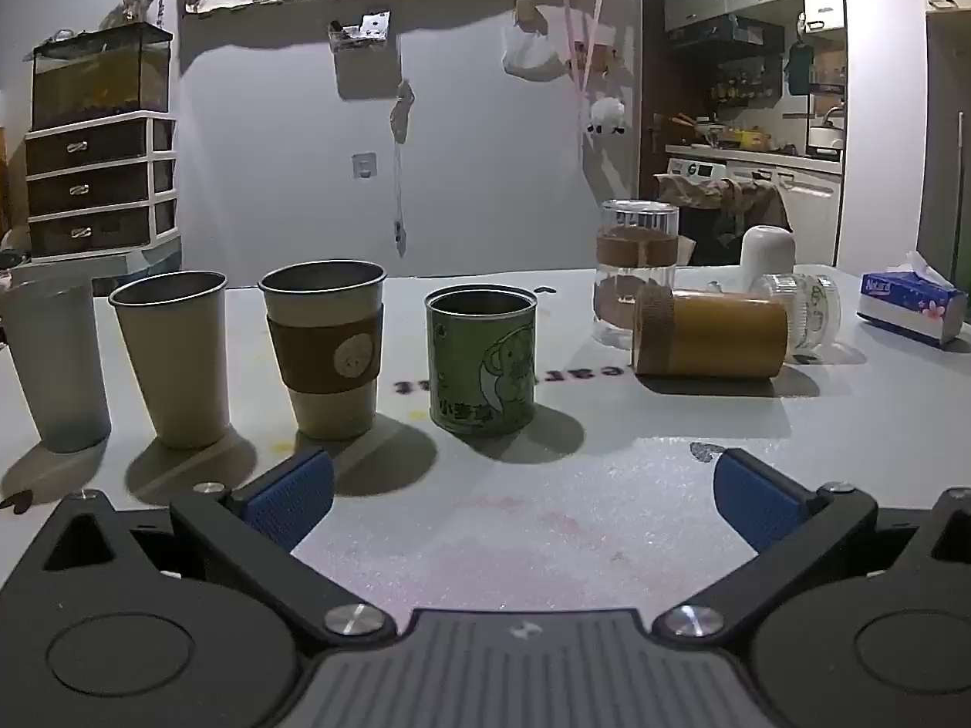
[request] For someone opposite the camera, to bring the metal cup at (325, 307) closer to the white cup at (767, 251), should I say move it to your right or left?
[reply] left
[request] If the wrist camera were aimed at the grey tumbler at (47, 317), which way should it pan to aim at the metal cup at (325, 307), right or left?
[reply] right
[request] The grey tumbler at (47, 317) sits toward which compass direction, west or east, if this photo was taken with the camera level and looking north?
[reply] west
